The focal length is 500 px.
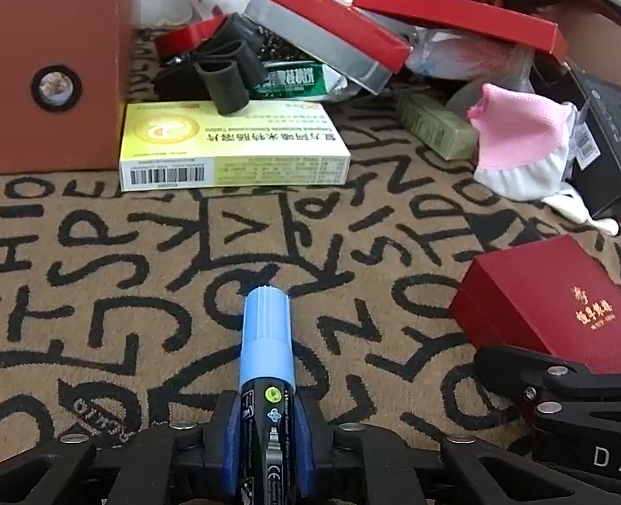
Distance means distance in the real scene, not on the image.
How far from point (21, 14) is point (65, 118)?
6.0 cm

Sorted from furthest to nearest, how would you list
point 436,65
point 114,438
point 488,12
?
point 436,65, point 488,12, point 114,438

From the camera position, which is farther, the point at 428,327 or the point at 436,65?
the point at 436,65

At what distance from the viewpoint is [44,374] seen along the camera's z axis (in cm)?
15.3

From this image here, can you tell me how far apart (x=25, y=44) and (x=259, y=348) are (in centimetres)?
17.8

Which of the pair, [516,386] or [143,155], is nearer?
[516,386]

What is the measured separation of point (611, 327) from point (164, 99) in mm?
288

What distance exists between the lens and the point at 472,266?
19.1 centimetres

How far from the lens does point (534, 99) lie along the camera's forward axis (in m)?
0.250

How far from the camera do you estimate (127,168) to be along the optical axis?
0.758 feet

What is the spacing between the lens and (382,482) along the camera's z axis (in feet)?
0.255

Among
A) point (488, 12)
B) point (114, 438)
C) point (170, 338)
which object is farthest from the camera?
point (488, 12)

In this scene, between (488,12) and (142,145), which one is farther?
(488,12)

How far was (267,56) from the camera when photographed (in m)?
0.293

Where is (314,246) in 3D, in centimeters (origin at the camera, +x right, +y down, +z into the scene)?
(0.2, -0.3, 22.7)

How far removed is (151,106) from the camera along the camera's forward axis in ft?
0.899

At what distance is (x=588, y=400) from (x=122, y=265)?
0.183 meters

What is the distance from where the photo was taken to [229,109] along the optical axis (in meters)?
0.270

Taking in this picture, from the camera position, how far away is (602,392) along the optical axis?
12.4 cm

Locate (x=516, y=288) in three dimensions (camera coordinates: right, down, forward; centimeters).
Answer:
(8.0, 1.3, 18.1)

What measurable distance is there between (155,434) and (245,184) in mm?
179

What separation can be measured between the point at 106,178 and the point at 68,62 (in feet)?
0.219

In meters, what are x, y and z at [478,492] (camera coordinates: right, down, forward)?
(0.029, 0.039, 0.072)
